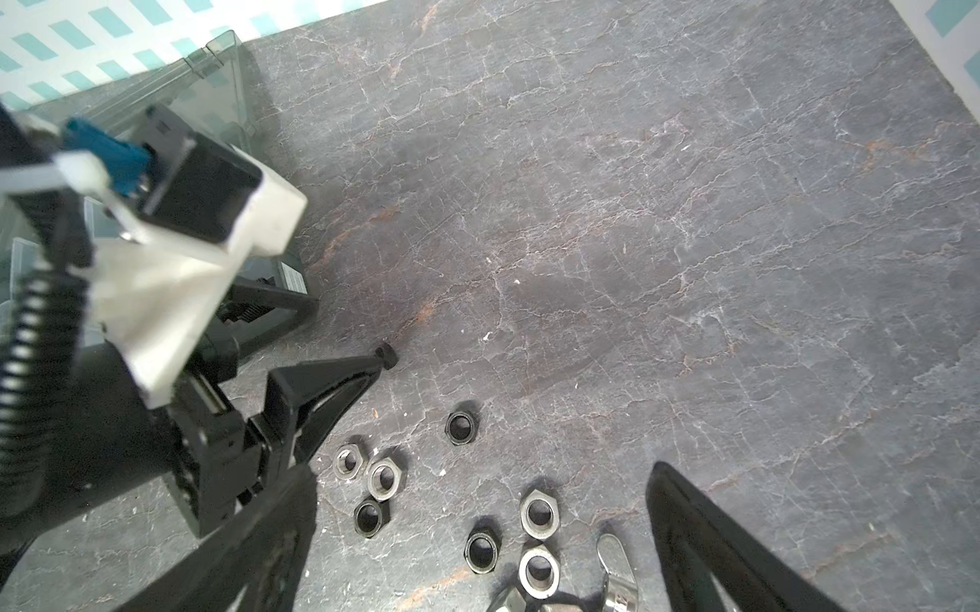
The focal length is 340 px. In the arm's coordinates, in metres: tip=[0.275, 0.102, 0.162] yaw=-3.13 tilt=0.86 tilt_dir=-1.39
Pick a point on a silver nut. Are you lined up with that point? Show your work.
Silver nut: pixel (539, 506)
Where the gripper would land if it went straight down: (521, 457)
Offset right in the image ~ 0.011 m
Offset up in the image ~ -0.027 m
Image right, in the arm's axes = (cos(yaw), sin(yaw)) = (cos(-3.13), sin(-3.13)) = (-1.000, -0.012)
Image up, in the arm's axes = (-sin(yaw), cos(yaw)) = (0.012, -1.000)
Move = offset right * image right + offset up * image up = 0.011 * (-1.000, -0.012) + (-0.027) * (0.012, -1.000) = (-0.011, 0.027) m
Target = tip + move = (0.275, 0.102) + (-0.011, 0.027) = (0.264, 0.129) m
Length of the move = sqrt((-0.011)**2 + 0.027**2) = 0.029 m
Lined up (within 0.02 m)? 0.029 >= 0.02, so no
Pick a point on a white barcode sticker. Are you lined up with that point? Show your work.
White barcode sticker: pixel (294, 279)
Where the gripper would land if it went straight down: (521, 457)
Offset right in the image ~ -0.175 m
Offset up in the image ~ 0.125 m
Image right, in the arm's axes = (cos(yaw), sin(yaw)) = (cos(-3.13), sin(-3.13)) = (-1.000, -0.012)
Image up, in the arm's axes = (-sin(yaw), cos(yaw)) = (0.012, -1.000)
Move = offset right * image right + offset up * image up = -0.175 * (-1.000, -0.012) + 0.125 * (0.012, -1.000) = (0.176, -0.123) m
Target = tip + move = (0.275, 0.102) + (0.176, -0.123) = (0.451, -0.021) m
Length of the move = sqrt(0.176**2 + (-0.123)**2) = 0.215 m
Lined up (within 0.02 m)? 0.215 >= 0.02, so no
